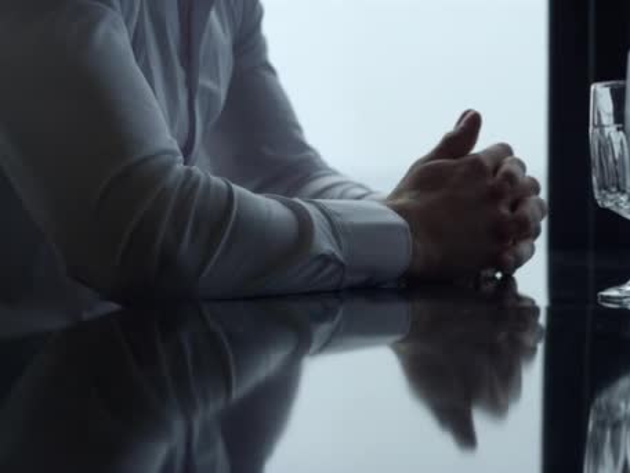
Find the distance between the shirt cuff at (369,239) and the camera.

4.3 feet

What's the actual width across the shirt cuff at (369,239)?

0.2 feet

